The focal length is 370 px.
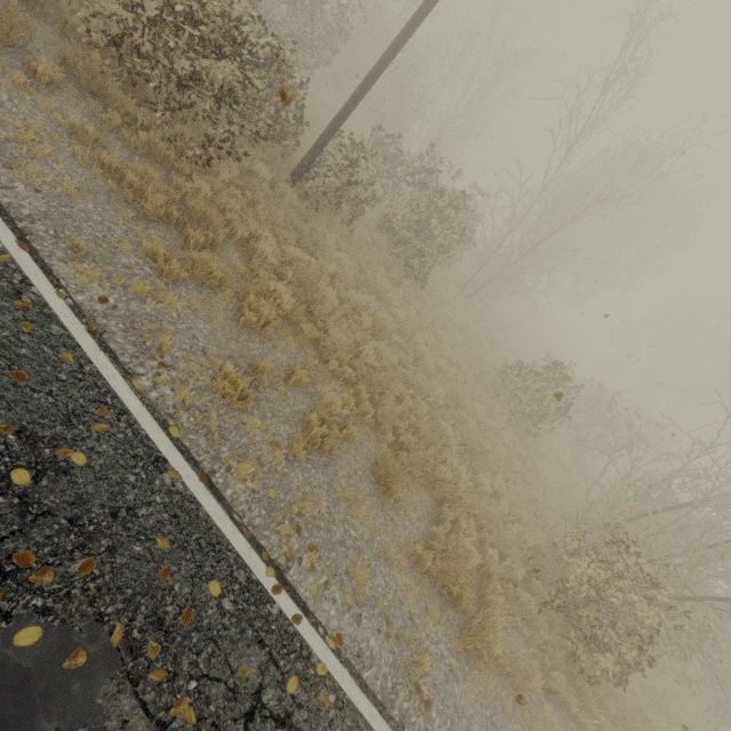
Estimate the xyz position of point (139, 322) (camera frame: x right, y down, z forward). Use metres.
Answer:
(-3.02, -0.57, 4.89)

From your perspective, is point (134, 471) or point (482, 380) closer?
point (134, 471)

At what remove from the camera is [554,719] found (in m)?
6.44

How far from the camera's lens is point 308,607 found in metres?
4.38

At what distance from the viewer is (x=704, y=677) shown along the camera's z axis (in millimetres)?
11008

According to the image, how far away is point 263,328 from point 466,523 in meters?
5.89

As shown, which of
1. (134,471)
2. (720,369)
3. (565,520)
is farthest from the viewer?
(720,369)

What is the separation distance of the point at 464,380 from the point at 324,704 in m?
9.27

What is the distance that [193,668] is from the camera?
3188mm

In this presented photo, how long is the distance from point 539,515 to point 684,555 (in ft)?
11.1

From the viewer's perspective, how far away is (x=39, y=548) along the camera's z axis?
290 centimetres

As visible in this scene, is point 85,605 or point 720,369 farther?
point 720,369

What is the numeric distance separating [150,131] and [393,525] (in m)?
8.50

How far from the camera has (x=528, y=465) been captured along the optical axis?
1191cm

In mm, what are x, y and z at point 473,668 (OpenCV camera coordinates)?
(1706, 4793, 5777)

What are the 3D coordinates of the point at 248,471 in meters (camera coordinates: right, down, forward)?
(-1.49, 1.35, 4.66)

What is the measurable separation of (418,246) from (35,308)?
10.9 meters

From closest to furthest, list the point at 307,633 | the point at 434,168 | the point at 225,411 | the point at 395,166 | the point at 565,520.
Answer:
the point at 307,633, the point at 225,411, the point at 565,520, the point at 434,168, the point at 395,166

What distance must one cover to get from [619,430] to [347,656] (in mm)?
16294

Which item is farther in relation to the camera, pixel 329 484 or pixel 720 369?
pixel 720 369

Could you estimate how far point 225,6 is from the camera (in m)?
6.22

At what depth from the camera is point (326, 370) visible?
287 inches

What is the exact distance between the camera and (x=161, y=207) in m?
5.96
